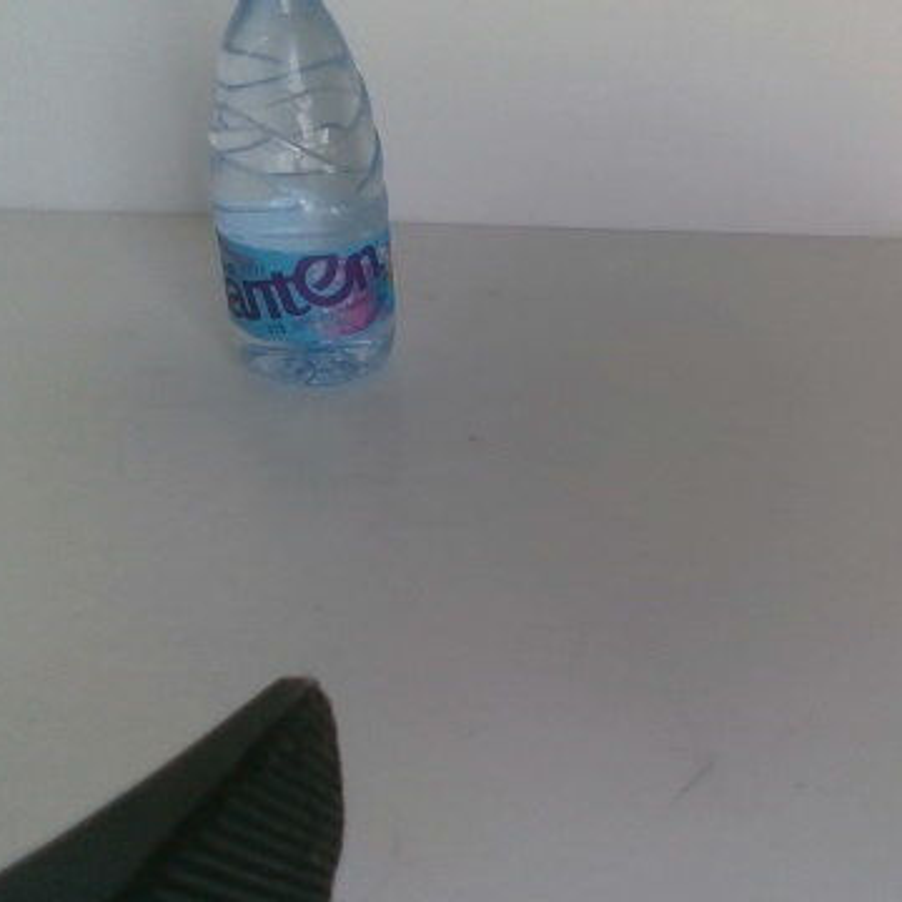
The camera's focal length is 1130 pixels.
The Euclidean distance from the gripper fingertips to the bottle @ 296,154 is 36.2cm.
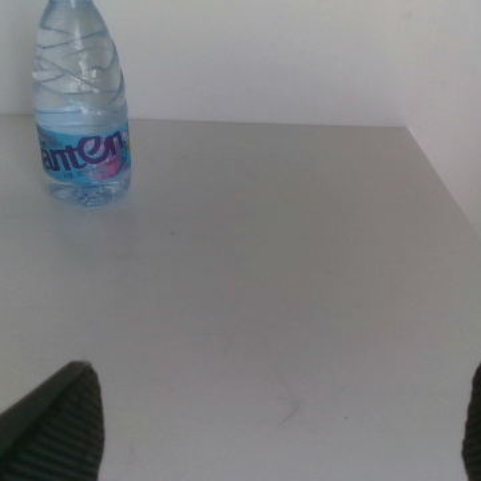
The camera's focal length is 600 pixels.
The Euclidean distance from the gripper fingertips to the bottle @ 79,87 is 36.2cm.
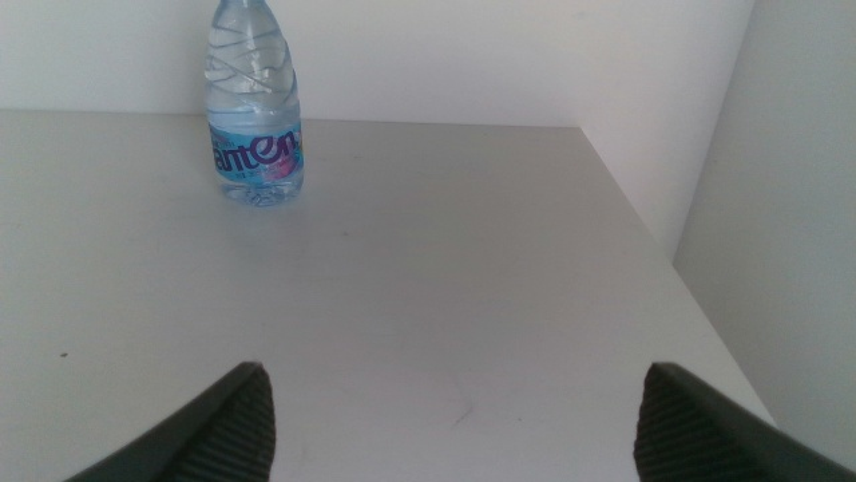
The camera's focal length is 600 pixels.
The Euclidean distance from the gripper fingertips to the bottle @ 250,87 is 36.2cm.
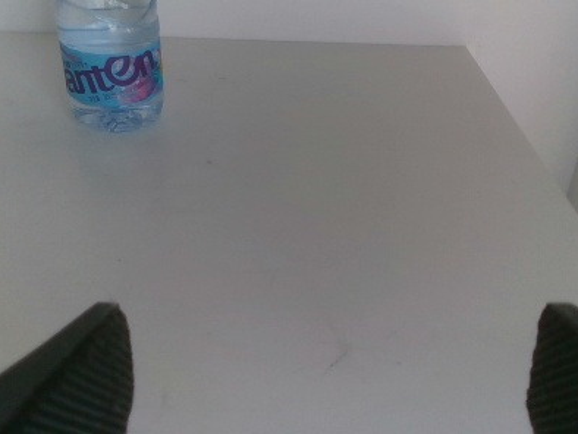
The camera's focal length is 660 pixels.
The Euclidean distance from the gripper fingertips to the bottle @ 106,3 is 36.2cm.
